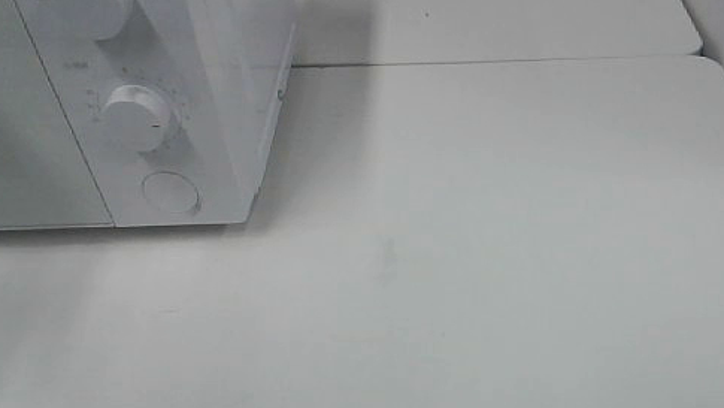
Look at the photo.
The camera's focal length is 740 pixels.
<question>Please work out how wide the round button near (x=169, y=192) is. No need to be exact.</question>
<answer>about 35 mm</answer>
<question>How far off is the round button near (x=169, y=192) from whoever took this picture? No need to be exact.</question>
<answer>about 500 mm</answer>
